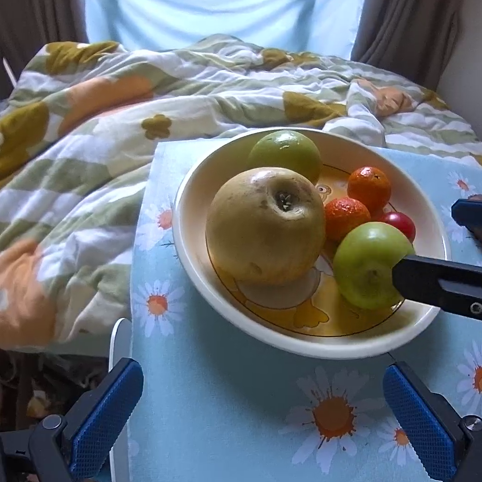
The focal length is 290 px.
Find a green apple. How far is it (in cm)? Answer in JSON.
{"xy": [365, 258], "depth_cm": 15.2}
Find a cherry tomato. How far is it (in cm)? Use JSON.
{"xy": [399, 218], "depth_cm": 18.9}
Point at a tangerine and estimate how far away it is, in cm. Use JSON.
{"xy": [368, 185], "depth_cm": 20.3}
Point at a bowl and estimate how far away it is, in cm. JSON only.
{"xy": [303, 317], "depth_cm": 17.6}
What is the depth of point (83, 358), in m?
0.535
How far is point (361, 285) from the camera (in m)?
0.157
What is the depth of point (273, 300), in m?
0.180
